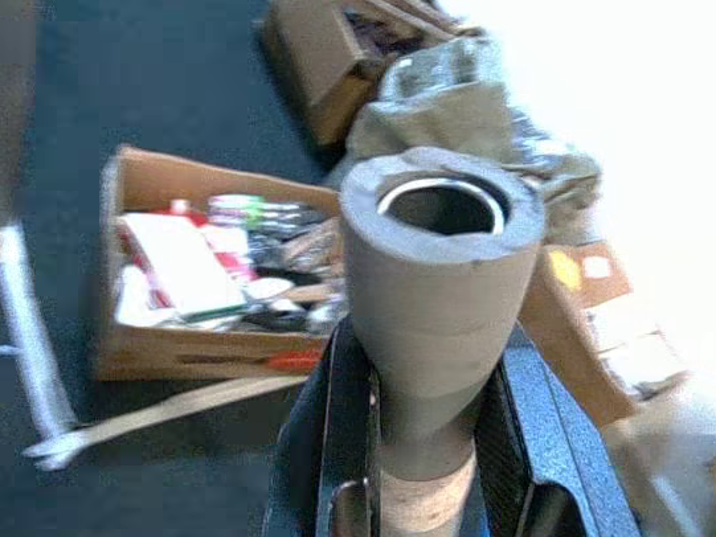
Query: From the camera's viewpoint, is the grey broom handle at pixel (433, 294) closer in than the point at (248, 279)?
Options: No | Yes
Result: Yes
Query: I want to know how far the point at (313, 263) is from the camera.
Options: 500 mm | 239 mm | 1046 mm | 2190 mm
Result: 1046 mm
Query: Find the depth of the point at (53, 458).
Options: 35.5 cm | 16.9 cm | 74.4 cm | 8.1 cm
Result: 74.4 cm
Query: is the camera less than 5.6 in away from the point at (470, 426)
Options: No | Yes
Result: Yes
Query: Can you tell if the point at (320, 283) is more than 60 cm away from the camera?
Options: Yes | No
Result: Yes
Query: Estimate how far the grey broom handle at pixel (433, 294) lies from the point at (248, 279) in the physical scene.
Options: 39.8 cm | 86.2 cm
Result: 86.2 cm
